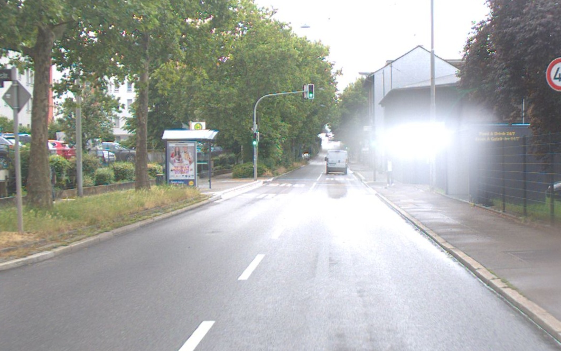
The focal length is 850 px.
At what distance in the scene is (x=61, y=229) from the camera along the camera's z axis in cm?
1633

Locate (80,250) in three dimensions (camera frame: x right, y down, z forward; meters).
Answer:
(-3.45, 1.23, 15.12)

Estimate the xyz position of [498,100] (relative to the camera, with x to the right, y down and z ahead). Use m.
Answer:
(5.74, -1.88, 22.12)

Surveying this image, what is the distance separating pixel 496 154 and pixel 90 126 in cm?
2520

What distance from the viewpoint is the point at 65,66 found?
2328 centimetres

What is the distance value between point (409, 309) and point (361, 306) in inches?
20.2

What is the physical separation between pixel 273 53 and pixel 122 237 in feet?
157

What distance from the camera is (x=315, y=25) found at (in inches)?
1475

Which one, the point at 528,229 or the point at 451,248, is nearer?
the point at 451,248

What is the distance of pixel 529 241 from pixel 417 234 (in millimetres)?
3609

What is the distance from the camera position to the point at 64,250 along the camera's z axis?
14.4 metres

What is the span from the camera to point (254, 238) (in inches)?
685

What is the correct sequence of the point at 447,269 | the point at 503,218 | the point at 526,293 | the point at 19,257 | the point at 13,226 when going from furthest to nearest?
the point at 503,218 → the point at 13,226 → the point at 19,257 → the point at 447,269 → the point at 526,293

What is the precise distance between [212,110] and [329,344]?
194ft

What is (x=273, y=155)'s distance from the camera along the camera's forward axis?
239 ft

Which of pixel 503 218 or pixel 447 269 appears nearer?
pixel 447 269

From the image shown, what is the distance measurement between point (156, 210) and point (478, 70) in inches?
379

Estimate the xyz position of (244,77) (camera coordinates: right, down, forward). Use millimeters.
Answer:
(-2878, -7604, 70006)

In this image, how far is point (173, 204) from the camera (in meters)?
26.5

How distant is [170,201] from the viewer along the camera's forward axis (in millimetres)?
26946

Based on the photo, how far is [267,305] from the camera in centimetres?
934

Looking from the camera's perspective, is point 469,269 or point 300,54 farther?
point 300,54

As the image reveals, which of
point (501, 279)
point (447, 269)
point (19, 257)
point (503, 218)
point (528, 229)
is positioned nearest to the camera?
point (501, 279)
